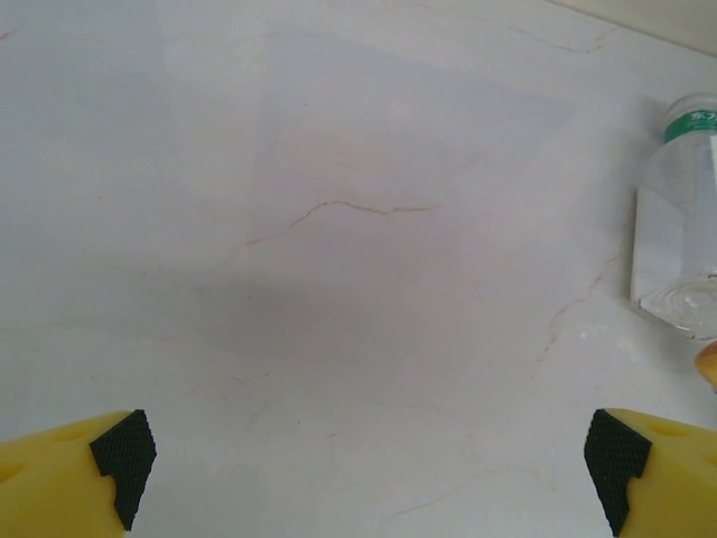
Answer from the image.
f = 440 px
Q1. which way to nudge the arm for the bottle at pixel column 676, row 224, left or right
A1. I'd say right.

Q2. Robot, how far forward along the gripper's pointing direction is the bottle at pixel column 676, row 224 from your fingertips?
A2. 7.4 inches along the approach axis.

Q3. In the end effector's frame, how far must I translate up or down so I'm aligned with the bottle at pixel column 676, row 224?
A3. Move 0.8 inches down.

